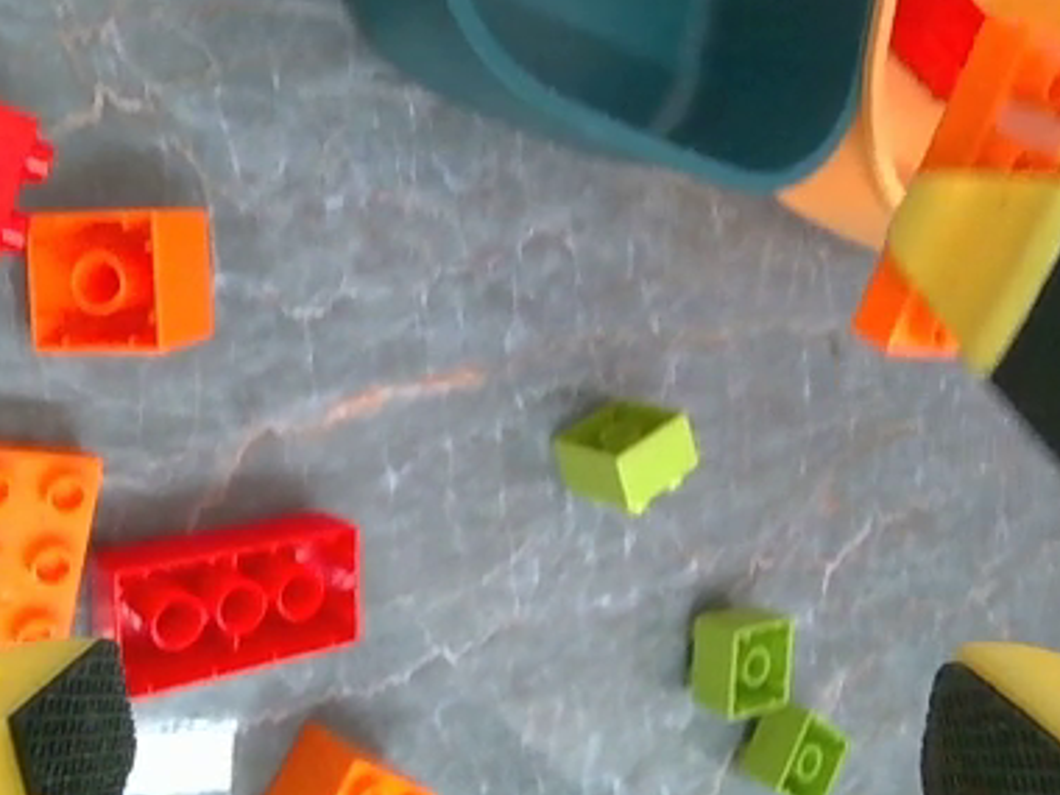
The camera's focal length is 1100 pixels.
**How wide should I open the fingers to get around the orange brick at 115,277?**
Around 41 mm

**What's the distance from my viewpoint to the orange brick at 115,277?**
Around 248 mm

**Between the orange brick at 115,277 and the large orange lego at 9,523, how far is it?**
Around 58 mm

